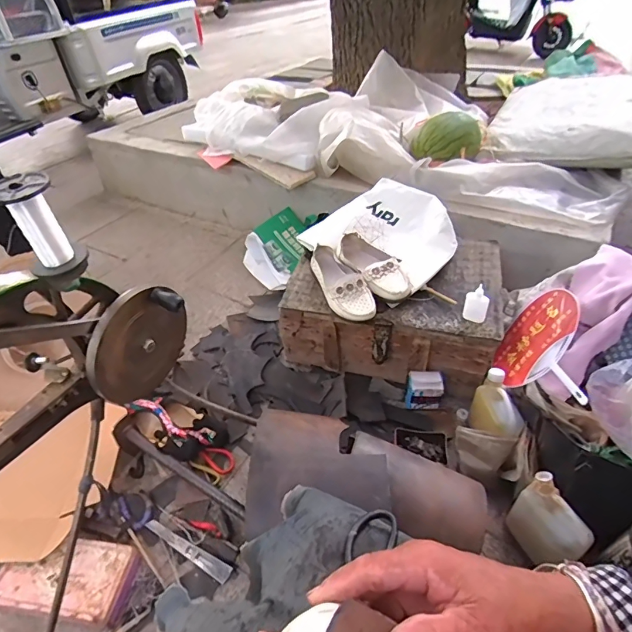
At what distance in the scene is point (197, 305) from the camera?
4.234 ft

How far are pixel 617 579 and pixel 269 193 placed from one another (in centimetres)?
131.4

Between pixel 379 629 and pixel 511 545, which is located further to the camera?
pixel 511 545

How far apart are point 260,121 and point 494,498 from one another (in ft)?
3.90

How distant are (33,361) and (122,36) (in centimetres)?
197.2

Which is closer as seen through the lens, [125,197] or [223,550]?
[223,550]

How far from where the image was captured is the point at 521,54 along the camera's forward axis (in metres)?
1.42

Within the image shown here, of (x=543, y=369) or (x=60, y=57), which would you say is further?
(x=60, y=57)

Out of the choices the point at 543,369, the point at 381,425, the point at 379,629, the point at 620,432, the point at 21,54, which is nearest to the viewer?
the point at 379,629

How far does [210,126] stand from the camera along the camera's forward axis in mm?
1378

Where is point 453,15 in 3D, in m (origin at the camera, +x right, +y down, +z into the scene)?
(0.443, -0.968, 1.360)

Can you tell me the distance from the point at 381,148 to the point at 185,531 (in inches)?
39.35

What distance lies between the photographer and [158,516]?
33.05 inches

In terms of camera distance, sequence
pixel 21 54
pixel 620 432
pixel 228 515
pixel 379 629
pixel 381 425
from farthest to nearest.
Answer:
1. pixel 21 54
2. pixel 381 425
3. pixel 228 515
4. pixel 620 432
5. pixel 379 629

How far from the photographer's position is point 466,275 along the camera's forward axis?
94.5 cm

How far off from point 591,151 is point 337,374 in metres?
0.75

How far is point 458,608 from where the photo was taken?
0.24m

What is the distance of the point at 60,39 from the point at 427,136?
1.63 m

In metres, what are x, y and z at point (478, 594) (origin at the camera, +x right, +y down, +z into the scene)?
(0.093, 0.159, 0.242)

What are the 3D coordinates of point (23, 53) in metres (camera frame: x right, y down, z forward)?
(-1.145, -1.030, 1.653)

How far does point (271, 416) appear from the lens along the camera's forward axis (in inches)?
31.68

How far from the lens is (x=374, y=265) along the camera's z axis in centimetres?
92.2

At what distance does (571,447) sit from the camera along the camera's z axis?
2.200ft
